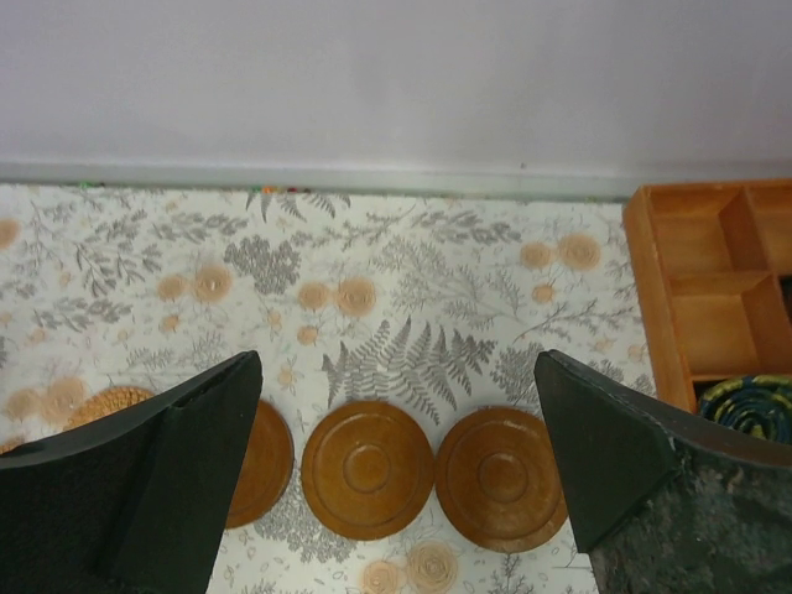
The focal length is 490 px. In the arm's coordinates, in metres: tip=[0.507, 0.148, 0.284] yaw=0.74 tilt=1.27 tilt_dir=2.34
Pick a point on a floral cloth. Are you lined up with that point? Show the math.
Floral cloth: pixel (408, 279)
Spot straight below the gripper: (432, 452)
Error right in the image ≈ -0.019 m
Error up in the image ≈ 0.160 m
Image right, in the arm's axes = (cos(yaw), sin(yaw)) = (cos(0.74), sin(0.74)) = (0.738, 0.674)
Image up, in the arm's axes = (-sin(yaw), cos(yaw)) = (-0.674, 0.738)
Move = error right × image right + error up × image up = -0.019 × (0.738, 0.674) + 0.160 × (-0.674, 0.738) = (-0.122, 0.105) m
Target = tip + move = (0.507, 0.148) + (-0.122, 0.105) = (0.385, 0.253) m
Distance to move = √((-0.122)² + 0.105²) = 0.161 m
Lined up (within 0.02 m)? 0.161 ≥ 0.02, so no
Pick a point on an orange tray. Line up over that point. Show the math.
Orange tray: pixel (646, 297)
Spot straight below the gripper: (432, 452)
Error right in the image ≈ 0.189 m
Error up in the image ≈ 0.127 m
Image right, in the arm's axes = (cos(yaw), sin(yaw)) = (cos(0.74), sin(0.74)) = (0.738, 0.674)
Image up, in the arm's axes = (-sin(yaw), cos(yaw)) = (-0.674, 0.738)
Move = error right × image right + error up × image up = 0.189 × (0.738, 0.674) + 0.127 × (-0.674, 0.738) = (0.054, 0.221) m
Target = tip + move = (0.507, 0.148) + (0.054, 0.221) = (0.561, 0.369) m
Distance to move = √(0.054² + 0.221²) = 0.228 m
Lined up already (within 0.02 m)? 0.228 ≥ 0.02, so no
